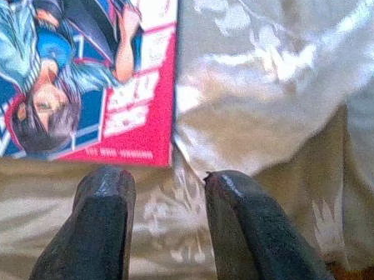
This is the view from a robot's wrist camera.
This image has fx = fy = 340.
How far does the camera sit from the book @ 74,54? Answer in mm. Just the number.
265
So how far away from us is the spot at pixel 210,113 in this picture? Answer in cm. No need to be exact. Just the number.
27
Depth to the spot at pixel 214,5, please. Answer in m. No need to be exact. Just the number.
0.29
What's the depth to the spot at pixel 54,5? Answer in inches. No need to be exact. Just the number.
11
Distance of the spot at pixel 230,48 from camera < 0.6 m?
yes
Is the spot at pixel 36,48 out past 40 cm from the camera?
no
